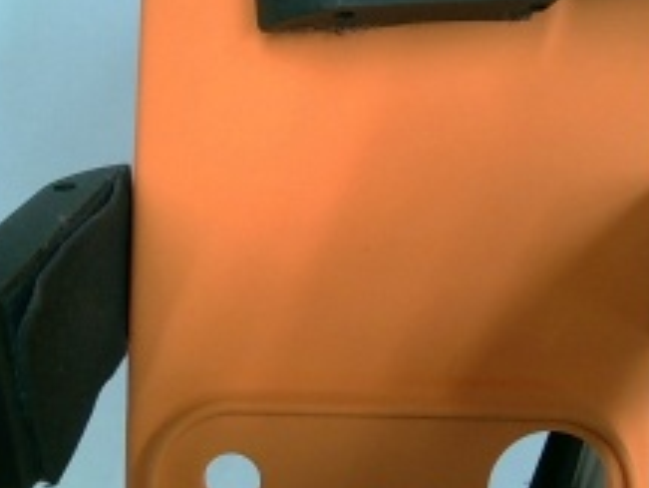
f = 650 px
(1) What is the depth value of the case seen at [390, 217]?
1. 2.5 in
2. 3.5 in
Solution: 2
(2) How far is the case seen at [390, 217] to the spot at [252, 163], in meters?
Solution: 0.020 m.
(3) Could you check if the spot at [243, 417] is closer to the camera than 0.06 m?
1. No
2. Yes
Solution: 1
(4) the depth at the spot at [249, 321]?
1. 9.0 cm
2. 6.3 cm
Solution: 1
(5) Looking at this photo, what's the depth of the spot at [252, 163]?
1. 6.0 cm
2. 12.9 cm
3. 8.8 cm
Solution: 3
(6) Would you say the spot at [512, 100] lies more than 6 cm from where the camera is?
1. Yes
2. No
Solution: 1
